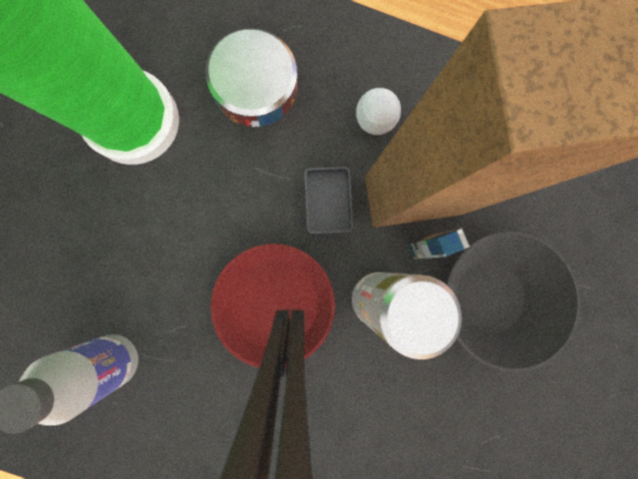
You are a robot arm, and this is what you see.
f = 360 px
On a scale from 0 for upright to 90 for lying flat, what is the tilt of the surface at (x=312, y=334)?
~39°
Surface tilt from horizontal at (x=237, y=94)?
~0°
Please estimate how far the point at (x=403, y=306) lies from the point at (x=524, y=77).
~14.3 cm
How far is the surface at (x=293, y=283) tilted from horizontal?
~0°
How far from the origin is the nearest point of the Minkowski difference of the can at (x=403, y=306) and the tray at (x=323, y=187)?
~4.6 cm
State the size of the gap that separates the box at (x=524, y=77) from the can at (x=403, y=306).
~4.5 cm
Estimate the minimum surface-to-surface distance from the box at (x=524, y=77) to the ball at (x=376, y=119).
~3.6 cm
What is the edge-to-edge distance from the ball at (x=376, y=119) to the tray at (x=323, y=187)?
~4.0 cm
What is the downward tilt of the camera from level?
~85°
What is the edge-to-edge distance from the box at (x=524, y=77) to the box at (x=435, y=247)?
~1.7 cm
